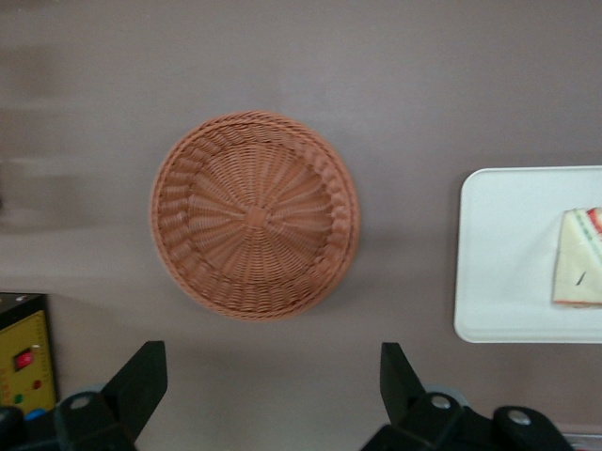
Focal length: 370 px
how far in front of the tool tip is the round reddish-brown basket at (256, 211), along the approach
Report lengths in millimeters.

Estimated 386 millimeters.

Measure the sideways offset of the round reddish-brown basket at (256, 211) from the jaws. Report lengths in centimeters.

Just about 5.6 centimeters to the left.

